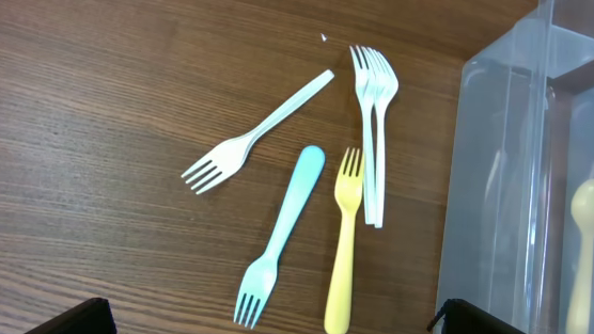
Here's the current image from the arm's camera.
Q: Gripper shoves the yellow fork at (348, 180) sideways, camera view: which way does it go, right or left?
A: right
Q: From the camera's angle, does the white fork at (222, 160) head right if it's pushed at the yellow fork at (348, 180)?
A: yes
